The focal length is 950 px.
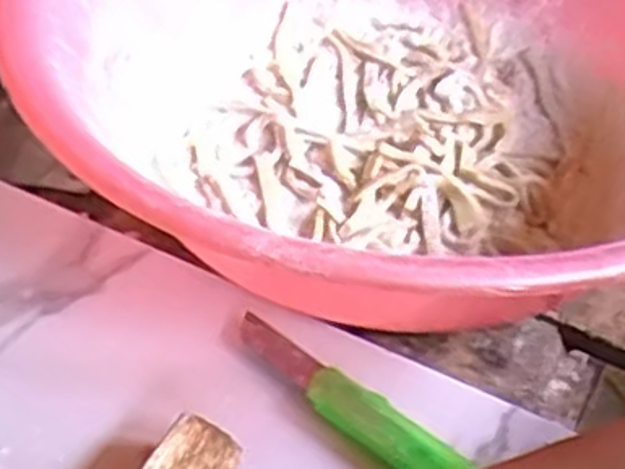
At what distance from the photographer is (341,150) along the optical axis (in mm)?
563

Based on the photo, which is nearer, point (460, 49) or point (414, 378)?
point (414, 378)

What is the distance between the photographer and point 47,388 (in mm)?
446

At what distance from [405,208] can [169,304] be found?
0.148 meters

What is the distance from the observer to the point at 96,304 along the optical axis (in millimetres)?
482

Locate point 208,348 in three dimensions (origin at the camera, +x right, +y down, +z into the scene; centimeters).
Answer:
(-5.1, 5.6, 46.6)

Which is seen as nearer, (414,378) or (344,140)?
(414,378)

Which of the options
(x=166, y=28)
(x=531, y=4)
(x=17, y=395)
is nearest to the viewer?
(x=17, y=395)

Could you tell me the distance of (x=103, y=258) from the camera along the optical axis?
19.63 inches

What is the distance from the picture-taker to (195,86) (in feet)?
1.991

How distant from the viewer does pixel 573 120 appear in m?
0.612

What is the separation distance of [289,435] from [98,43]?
10.11 inches

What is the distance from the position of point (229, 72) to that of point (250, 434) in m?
0.278

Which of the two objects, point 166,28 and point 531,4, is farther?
point 531,4

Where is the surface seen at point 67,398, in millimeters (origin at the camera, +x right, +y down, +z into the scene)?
(-113, 76, 442)

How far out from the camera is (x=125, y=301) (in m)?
0.484

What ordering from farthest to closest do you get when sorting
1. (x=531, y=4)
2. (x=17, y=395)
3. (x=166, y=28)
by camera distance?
1. (x=531, y=4)
2. (x=166, y=28)
3. (x=17, y=395)

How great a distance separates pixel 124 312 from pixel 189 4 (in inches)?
9.01

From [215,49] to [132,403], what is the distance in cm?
26.9

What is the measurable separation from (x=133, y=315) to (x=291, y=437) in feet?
0.347

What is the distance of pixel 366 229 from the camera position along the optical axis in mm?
524

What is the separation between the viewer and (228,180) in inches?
21.82

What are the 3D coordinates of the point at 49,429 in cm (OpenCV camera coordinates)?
(-11.8, 8.8, 43.1)
